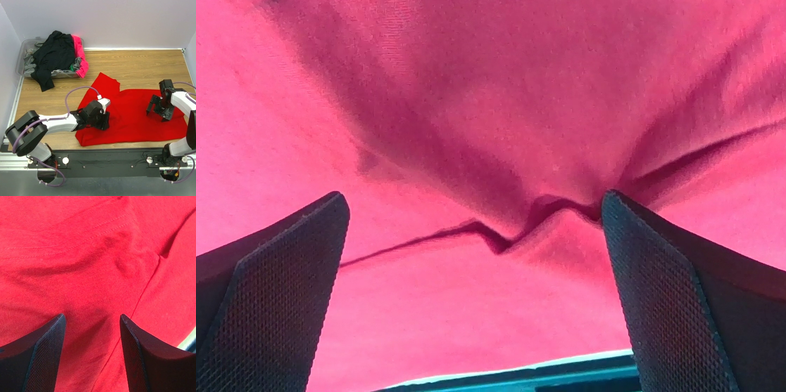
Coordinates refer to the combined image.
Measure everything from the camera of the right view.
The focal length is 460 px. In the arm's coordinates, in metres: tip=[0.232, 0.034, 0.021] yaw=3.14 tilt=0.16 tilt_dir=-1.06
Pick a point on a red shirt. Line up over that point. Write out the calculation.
Red shirt: pixel (513, 44)
Where the gripper would land: (477, 178)
Error right in the image ≈ 0.012 m
Error up in the image ≈ 0.051 m
Image right, in the arm's axes = (cos(yaw), sin(yaw)) = (cos(3.14), sin(3.14)) = (-1.000, 0.002)
Image up, in the arm's axes = (-sin(yaw), cos(yaw)) = (-0.002, -1.000)
Move = error right · image right + error up · image up = 0.012 · (-1.000, 0.002) + 0.051 · (-0.002, -1.000) = (-0.012, -0.051) m
New position = tip + move = (0.232, 0.034) + (-0.012, -0.051) = (0.220, -0.017) m
Length of the move = √((-0.012)² + (-0.051)²) = 0.052 m
Already lined up (within 0.02 m)? 0.052 ≥ 0.02, so no
